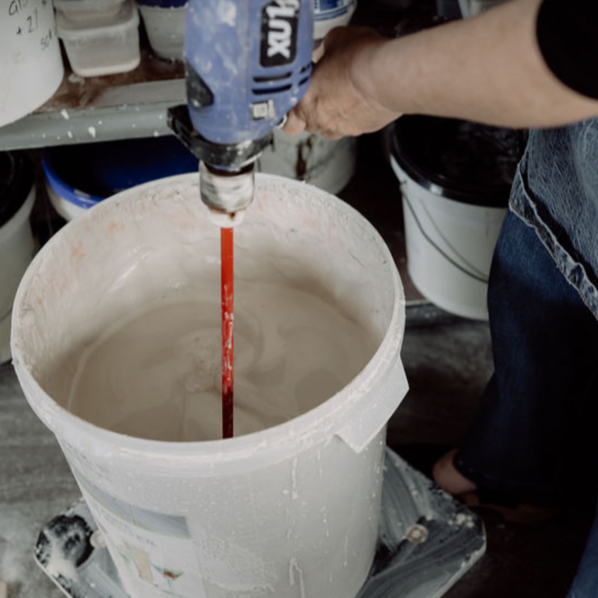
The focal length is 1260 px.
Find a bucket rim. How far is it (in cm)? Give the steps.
Location: (238, 445)
Edges: (25, 397), (399, 349)
Apparent span = sqrt((399 - 25)^2 + (397 - 349)^2) = 377 px
Real span ≈ 38.5 cm
Distance = focal length * real span / apparent span = 1260 * 38.5 / 377 = 128.7 cm
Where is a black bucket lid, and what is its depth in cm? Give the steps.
Location: (457, 158)
Edges: (393, 137), (514, 176)
Apparent span = sqrt((514 - 393)^2 + (176 - 137)^2) = 127 px
Real span ≈ 19.6 cm
Distance = focal length * real span / apparent span = 1260 * 19.6 / 127 = 194.5 cm
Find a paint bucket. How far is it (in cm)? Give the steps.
Location: (453, 205)
Edges: (450, 120), (458, 315)
Apparent span = sqrt((458 - 450)^2 + (315 - 120)^2) = 195 px
Real span ≈ 30.0 cm
Distance = focal length * real span / apparent span = 1260 * 30.0 / 195 = 193.8 cm
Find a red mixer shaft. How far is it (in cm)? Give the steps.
Location: (227, 323)
Edges: (227, 229), (227, 438)
Apparent span = 438 - 229 = 209 px
Real span ≈ 23.3 cm
Distance = focal length * real span / apparent span = 1260 * 23.3 / 209 = 140.5 cm
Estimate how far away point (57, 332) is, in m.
1.49
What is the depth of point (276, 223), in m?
1.56
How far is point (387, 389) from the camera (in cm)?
134.0
